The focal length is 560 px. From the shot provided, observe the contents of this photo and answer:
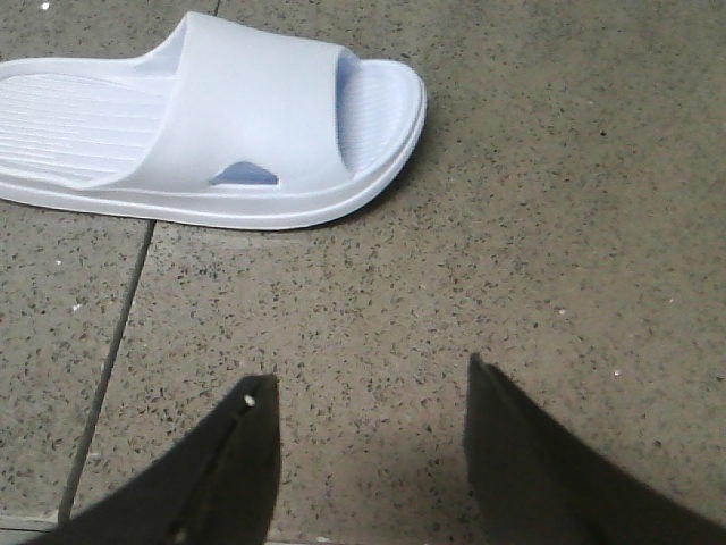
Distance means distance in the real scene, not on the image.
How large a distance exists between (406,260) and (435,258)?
0.046ft

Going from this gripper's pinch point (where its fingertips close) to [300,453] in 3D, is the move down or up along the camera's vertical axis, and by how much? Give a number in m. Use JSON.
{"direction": "down", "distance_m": 0.046}

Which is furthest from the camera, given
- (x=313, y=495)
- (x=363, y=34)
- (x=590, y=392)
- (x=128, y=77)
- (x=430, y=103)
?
(x=363, y=34)

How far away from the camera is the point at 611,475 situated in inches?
2.91

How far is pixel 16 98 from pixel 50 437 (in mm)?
171

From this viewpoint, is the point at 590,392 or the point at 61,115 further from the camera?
the point at 61,115

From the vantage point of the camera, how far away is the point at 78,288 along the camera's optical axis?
0.259 meters

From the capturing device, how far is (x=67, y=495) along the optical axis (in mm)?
215

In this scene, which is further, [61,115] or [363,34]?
[363,34]

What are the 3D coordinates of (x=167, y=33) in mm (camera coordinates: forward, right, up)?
(349, -119, 140)

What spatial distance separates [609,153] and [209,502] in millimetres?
298

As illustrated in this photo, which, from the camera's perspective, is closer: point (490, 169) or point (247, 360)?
point (247, 360)

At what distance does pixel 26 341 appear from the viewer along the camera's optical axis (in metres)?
0.245

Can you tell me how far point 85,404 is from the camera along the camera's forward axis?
232mm

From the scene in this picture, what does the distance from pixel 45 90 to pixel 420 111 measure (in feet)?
0.627

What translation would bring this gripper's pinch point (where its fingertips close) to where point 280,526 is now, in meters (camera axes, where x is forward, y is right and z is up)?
(0.094, -0.033, -0.068)

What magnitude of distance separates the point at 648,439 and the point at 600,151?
156mm

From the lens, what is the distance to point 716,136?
0.318 metres

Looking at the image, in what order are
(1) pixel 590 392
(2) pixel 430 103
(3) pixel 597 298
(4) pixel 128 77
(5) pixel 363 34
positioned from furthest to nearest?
1. (5) pixel 363 34
2. (2) pixel 430 103
3. (4) pixel 128 77
4. (3) pixel 597 298
5. (1) pixel 590 392

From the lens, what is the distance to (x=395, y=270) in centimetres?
26.8

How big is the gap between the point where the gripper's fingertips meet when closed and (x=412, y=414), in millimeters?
123

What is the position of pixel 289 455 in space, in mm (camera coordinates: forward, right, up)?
(224, -28, -78)

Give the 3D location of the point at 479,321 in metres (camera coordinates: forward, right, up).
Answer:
(0.255, 0.055, -0.029)

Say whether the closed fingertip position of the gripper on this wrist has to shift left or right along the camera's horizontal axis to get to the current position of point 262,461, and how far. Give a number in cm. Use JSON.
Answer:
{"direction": "left", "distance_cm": 2.0}

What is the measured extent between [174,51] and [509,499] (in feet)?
0.891

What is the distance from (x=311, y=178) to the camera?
0.260m

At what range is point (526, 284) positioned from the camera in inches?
10.48
